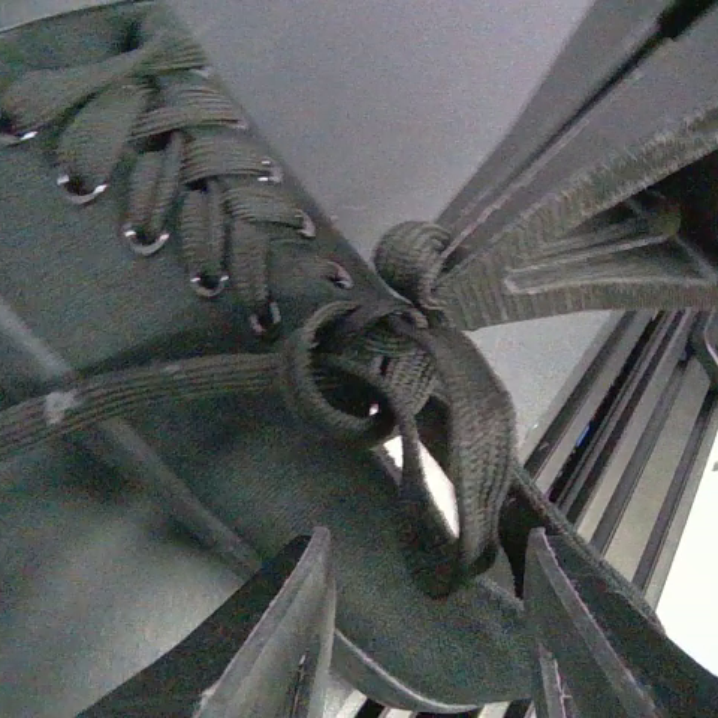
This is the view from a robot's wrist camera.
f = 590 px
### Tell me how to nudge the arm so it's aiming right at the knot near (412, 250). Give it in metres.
left by 0.003 m, then up by 0.045 m

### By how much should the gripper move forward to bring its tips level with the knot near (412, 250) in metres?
0.028 m

